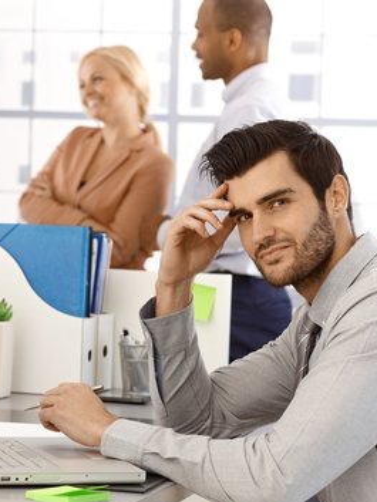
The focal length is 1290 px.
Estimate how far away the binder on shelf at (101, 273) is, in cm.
294.7
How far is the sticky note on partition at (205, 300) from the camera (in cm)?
287.9
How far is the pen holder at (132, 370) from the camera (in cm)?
282.8
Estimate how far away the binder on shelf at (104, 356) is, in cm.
297.5
